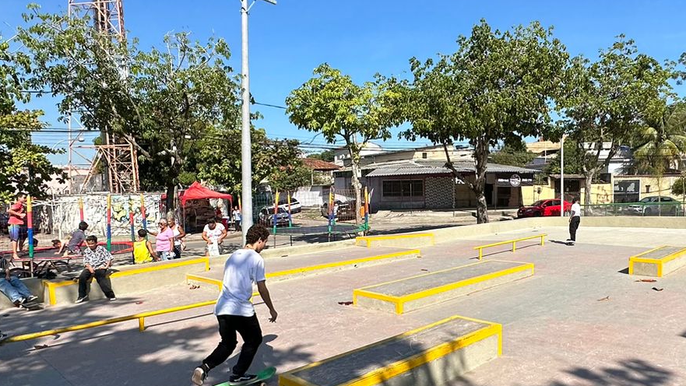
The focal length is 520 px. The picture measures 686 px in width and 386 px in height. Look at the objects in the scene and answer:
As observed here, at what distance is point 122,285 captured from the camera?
10781 mm

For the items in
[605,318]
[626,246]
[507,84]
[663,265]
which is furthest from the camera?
[507,84]

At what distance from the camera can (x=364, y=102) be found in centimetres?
2297

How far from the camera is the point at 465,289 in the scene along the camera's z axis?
956cm

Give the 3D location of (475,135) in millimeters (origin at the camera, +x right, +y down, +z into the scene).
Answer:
(5236, -2240, 20454)

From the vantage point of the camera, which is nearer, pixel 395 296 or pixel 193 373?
pixel 193 373

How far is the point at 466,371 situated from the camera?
5471mm

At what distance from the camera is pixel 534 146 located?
74407 mm

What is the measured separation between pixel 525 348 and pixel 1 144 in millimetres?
14525

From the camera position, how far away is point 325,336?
7.17 m

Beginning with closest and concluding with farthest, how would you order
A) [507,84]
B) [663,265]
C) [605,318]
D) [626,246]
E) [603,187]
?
[605,318]
[663,265]
[626,246]
[507,84]
[603,187]

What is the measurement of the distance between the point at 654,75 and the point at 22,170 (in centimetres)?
2864

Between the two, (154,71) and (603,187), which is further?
(603,187)

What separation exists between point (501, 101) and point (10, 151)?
15955mm

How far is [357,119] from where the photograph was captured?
22.5 metres

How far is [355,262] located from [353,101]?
10350 millimetres

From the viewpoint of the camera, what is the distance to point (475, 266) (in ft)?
36.7

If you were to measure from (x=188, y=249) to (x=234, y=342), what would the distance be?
62.7ft

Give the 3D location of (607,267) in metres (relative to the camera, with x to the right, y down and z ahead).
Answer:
(6.50, 1.82, 12.33)

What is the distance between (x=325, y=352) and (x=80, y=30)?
24858 millimetres

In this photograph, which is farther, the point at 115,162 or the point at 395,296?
the point at 115,162

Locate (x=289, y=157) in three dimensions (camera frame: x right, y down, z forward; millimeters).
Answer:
(-3181, -2098, 32651)

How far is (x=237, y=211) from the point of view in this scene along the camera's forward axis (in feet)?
120
